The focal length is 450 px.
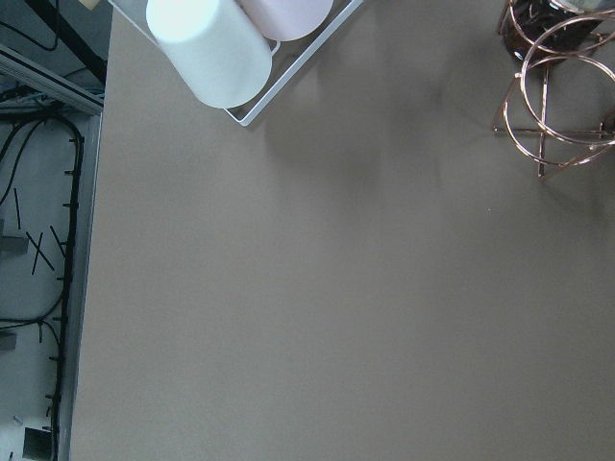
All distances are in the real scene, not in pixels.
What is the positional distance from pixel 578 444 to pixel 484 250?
17.8cm

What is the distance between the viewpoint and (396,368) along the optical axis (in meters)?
0.410

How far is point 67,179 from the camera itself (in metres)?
1.397

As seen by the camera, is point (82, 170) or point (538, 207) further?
point (82, 170)

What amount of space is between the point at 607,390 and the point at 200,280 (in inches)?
15.02

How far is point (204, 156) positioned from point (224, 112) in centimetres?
5.0

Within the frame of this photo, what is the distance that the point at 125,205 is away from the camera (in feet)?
1.601

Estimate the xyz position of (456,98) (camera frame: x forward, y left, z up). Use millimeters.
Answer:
(419, -139, 126)

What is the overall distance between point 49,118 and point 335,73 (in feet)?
4.288

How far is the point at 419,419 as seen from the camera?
1.319 ft

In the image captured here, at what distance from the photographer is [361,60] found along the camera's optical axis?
443 millimetres

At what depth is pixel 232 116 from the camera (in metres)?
0.457

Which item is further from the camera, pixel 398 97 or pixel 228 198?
pixel 228 198

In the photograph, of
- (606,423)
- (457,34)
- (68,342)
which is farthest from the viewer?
(68,342)

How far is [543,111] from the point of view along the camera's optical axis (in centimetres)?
39.8

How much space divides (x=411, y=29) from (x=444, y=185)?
0.158 m

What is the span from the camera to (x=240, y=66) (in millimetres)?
343

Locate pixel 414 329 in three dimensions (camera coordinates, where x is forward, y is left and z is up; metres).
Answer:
(0.410, -0.098, -0.089)

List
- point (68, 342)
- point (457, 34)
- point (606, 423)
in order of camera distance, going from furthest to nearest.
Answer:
1. point (68, 342)
2. point (457, 34)
3. point (606, 423)

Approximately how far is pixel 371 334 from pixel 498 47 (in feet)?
0.959

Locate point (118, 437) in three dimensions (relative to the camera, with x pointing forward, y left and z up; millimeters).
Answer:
(466, 198, -214)

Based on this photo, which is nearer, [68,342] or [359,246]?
[359,246]

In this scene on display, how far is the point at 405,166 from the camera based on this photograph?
0.424m
